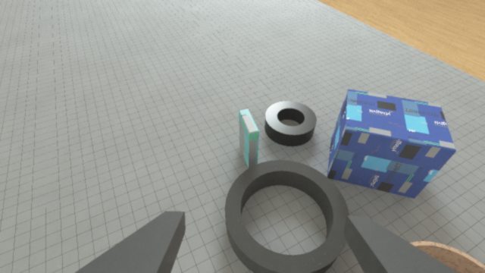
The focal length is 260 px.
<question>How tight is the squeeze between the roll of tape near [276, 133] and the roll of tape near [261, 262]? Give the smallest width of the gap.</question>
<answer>0.040 m</answer>
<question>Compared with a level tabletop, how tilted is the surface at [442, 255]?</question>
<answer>87°</answer>
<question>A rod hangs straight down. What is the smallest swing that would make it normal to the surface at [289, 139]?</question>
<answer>90°</answer>
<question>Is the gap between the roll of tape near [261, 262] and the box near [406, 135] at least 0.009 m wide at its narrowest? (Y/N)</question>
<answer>Y</answer>
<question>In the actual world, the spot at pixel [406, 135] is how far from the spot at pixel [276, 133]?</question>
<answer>0.123 m</answer>
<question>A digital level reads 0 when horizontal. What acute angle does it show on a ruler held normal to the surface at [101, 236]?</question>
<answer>90°</answer>
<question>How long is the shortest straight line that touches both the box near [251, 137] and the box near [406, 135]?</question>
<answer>0.072 m</answer>
